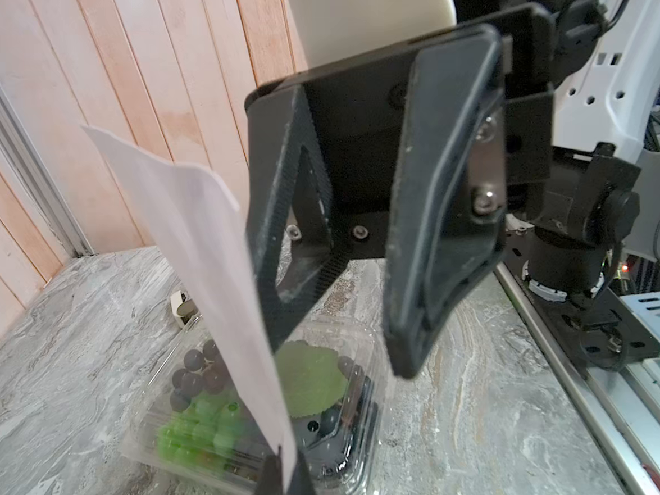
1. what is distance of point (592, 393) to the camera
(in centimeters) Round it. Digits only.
35
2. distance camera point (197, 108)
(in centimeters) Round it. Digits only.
62
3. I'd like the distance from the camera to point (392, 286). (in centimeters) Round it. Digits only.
8
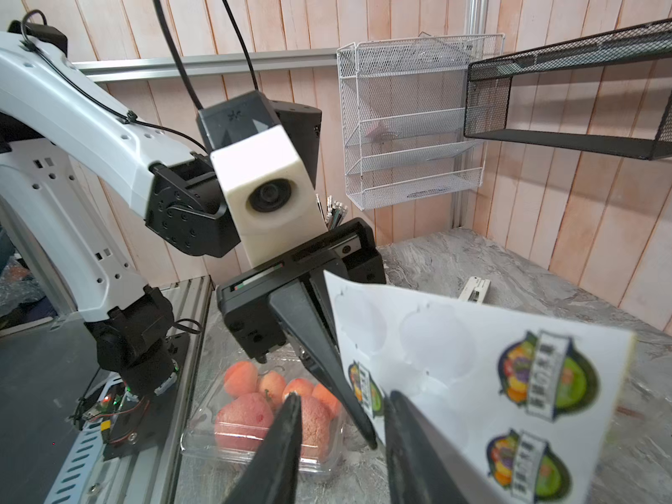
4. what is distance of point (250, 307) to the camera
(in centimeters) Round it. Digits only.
17
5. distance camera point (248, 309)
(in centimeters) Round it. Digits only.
17
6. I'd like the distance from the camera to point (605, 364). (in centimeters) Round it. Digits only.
5
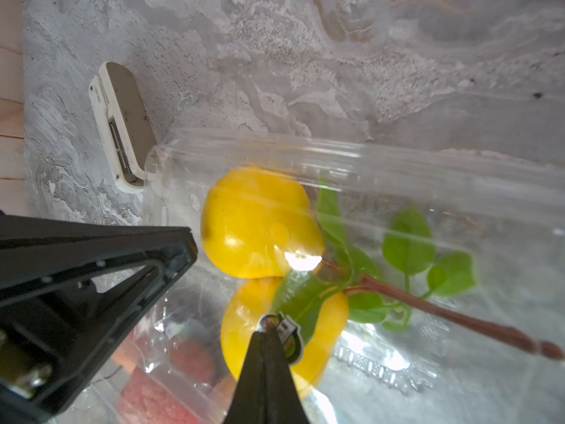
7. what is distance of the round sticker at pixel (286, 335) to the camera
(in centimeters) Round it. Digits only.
9
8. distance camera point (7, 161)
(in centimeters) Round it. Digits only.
37
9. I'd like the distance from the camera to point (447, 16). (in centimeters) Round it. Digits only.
12
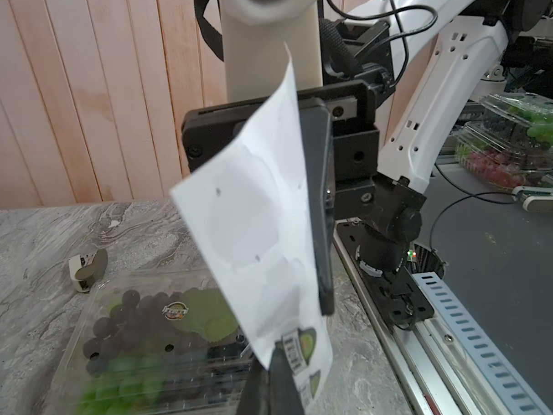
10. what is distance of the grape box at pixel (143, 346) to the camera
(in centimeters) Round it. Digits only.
29
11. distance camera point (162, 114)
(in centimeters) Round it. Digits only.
61
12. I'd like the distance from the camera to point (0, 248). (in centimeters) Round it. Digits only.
50
